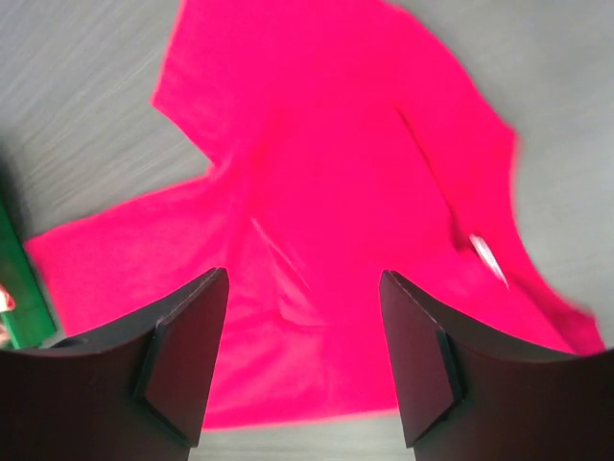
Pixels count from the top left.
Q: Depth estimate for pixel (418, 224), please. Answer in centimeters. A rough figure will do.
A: Roughly 30 cm from the viewpoint.
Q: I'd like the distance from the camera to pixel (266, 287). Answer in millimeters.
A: About 380 mm.
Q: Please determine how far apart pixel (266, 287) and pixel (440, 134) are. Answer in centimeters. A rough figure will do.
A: Looks like 22 cm.
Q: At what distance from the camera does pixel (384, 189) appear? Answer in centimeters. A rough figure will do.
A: Somewhere near 31 cm.
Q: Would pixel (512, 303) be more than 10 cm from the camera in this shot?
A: Yes.
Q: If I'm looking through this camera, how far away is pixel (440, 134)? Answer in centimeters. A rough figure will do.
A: 28 cm.
